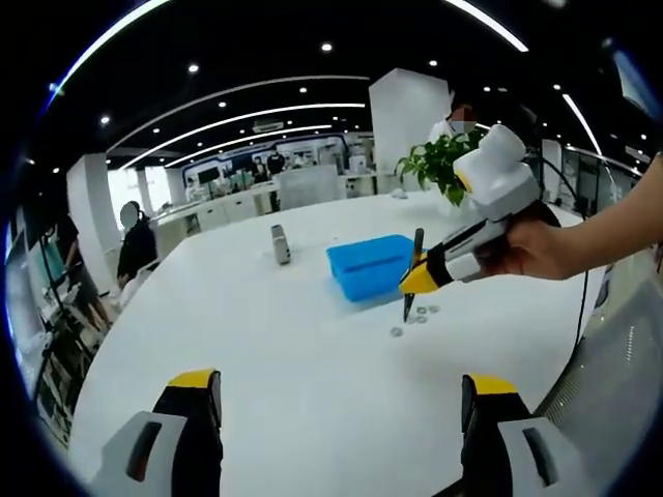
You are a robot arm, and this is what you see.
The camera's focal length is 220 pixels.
From where the camera is, is the tweezers at [419, 244] the more distant one compared to the surface at [363, 242]? Answer in JSON.
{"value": false}
What depth does the camera see the surface at [247, 177] at, in cm? Answer in JSON.
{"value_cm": 440.0}
How far back from the surface at [244, 307] is the surface at [189, 233] along the optical axis, in cm? Answer in JSON.
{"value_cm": 254.1}
Say the depth of the surface at [341, 332]. [cm] Answer in JSON.
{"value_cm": 29.6}
What's the length of the vector from the tweezers at [419, 244] to the surface at [382, 149], in cm? Answer in JSON.
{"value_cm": 339.0}
Please report the distance between the lens and the surface at [382, 149]. [cm] Answer in JSON.
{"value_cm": 304.4}
So how far away from us is the surface at [454, 407] in this picture, in cm? Answer in JSON.
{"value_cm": 17.1}
